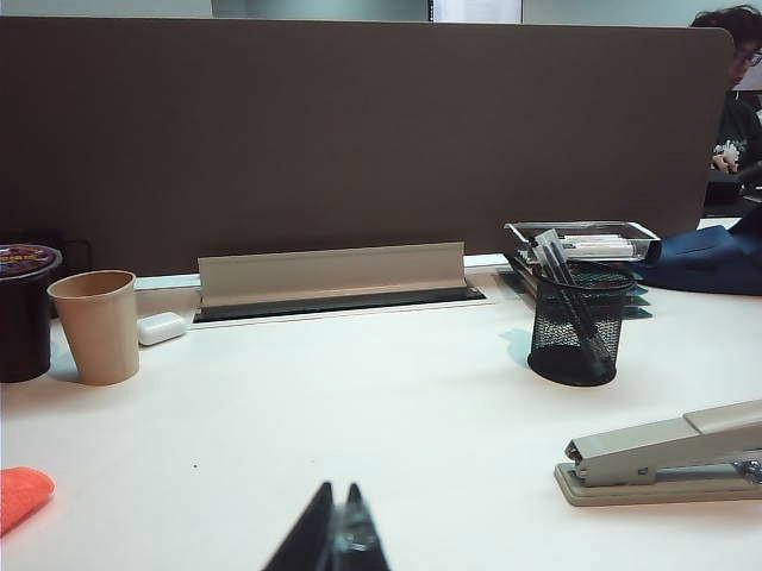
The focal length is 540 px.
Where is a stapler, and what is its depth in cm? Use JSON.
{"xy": [697, 457], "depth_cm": 35.6}
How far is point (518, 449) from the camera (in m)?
0.418
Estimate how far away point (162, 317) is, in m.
0.620
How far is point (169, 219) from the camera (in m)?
0.727
